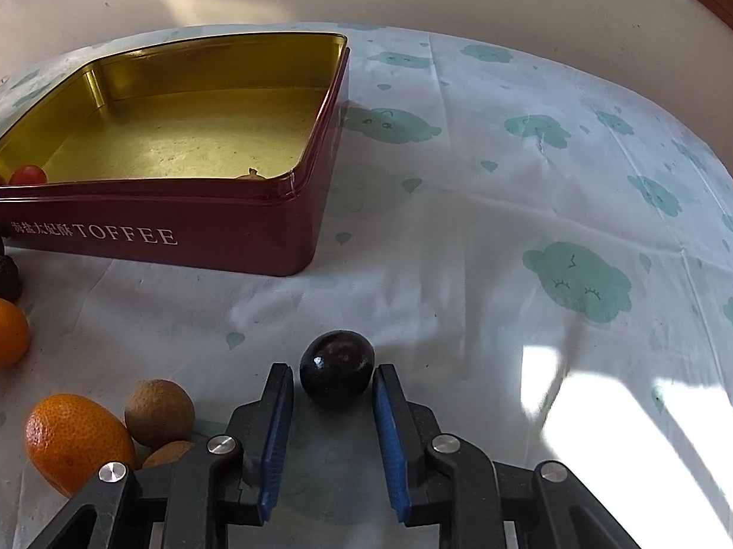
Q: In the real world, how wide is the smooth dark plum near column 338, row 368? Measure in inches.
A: 1.0 in
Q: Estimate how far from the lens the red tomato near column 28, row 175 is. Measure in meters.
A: 0.173 m
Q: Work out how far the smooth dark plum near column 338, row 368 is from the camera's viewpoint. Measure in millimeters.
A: 111 mm
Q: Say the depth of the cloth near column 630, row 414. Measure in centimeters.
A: 11.4 cm
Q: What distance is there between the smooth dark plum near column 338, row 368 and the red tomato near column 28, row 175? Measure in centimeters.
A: 23.5 cm
